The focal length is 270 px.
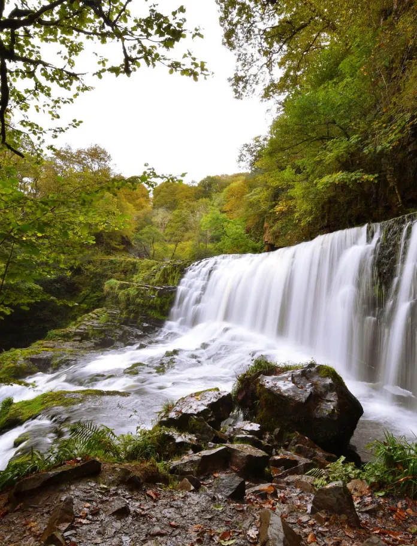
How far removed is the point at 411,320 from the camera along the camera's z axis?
5887 mm

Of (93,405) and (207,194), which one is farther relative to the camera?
(207,194)

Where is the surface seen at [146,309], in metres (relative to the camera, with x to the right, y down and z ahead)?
(-3.43, 2.01, 15.19)

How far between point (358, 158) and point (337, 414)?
9.55m

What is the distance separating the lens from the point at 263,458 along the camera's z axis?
3195 millimetres

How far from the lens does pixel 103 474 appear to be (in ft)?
8.34

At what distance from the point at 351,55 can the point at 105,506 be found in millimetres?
12357

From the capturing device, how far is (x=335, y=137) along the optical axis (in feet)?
32.6

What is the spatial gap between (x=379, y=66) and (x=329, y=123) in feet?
11.4

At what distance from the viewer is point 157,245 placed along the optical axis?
27.4 m

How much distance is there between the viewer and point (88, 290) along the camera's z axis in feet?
65.1

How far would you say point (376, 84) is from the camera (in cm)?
740

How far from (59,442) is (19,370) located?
6491 mm

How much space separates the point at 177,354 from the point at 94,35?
30.4 feet

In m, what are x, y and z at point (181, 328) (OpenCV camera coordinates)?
(-1.42, 2.88, 14.23)

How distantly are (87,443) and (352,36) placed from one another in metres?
11.7

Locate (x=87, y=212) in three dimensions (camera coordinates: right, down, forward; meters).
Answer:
(-1.23, -0.61, 2.79)

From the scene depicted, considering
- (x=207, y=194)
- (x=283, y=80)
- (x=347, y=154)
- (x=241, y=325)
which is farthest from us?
(x=207, y=194)

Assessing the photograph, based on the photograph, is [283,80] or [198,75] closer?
[198,75]

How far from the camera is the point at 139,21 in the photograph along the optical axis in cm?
260

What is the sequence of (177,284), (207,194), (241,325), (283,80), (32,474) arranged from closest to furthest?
1. (32,474)
2. (283,80)
3. (241,325)
4. (177,284)
5. (207,194)

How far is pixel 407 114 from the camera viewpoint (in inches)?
260
